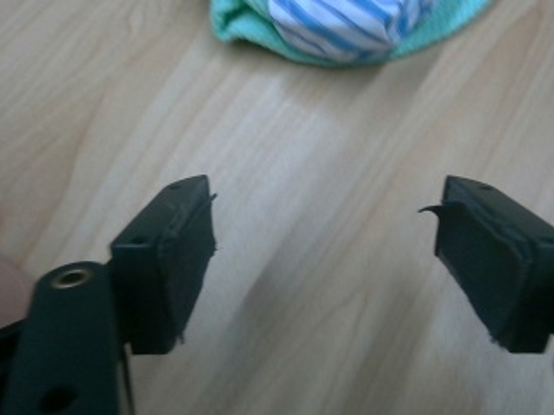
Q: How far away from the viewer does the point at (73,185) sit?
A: 14.9 cm
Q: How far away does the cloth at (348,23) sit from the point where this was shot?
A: 13.8 cm
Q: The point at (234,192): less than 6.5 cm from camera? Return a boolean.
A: false
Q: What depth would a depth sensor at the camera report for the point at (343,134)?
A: 14.2 cm
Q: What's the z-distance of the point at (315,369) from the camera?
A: 11.1 cm
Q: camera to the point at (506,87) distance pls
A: 14.0 cm
